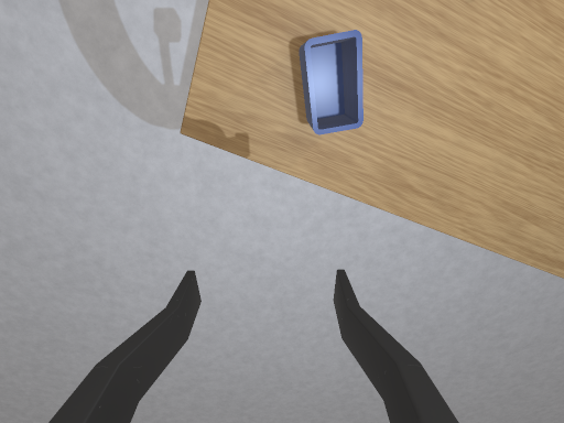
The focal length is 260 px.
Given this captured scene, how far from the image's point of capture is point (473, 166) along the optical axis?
48.4 cm

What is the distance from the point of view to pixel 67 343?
177.5 cm

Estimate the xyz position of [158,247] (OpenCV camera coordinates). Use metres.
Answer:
(-0.673, 0.194, 1.413)

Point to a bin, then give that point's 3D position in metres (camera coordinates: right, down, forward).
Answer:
(333, 82), at (0.080, -0.202, 0.406)

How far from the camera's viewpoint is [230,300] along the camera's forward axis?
1623 mm

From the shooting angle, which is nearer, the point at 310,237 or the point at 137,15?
the point at 137,15

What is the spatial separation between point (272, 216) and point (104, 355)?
1.65 meters

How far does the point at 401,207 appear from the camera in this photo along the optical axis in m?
0.52

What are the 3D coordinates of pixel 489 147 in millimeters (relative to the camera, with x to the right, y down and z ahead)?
(372, -116, 467)

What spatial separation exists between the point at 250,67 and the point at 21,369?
275.7 cm

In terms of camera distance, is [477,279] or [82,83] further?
[477,279]

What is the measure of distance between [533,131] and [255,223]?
3.578 ft

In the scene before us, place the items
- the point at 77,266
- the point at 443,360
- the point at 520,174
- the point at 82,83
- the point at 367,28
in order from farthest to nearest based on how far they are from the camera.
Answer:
1. the point at 443,360
2. the point at 77,266
3. the point at 82,83
4. the point at 520,174
5. the point at 367,28

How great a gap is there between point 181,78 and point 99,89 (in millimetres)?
331

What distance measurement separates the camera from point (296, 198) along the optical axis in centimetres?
129.6

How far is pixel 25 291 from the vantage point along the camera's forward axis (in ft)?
5.05

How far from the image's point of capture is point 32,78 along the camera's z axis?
3.320 ft

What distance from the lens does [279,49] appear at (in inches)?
15.19
